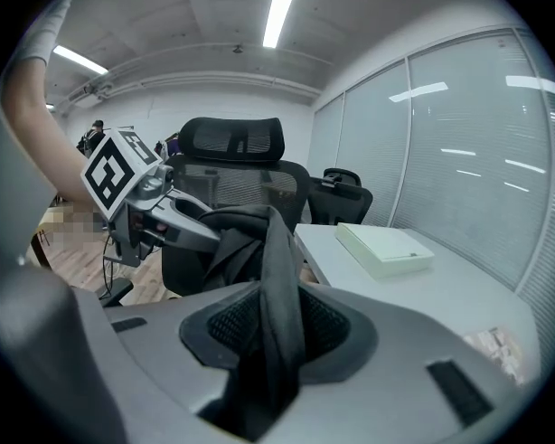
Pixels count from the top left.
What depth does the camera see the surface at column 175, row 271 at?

34.9 cm

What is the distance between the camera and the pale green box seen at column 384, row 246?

34.3 cm

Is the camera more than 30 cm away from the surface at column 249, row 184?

yes

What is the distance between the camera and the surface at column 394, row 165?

91.9 cm

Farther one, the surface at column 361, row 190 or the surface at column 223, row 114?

the surface at column 223, row 114

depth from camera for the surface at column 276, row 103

236.3 cm

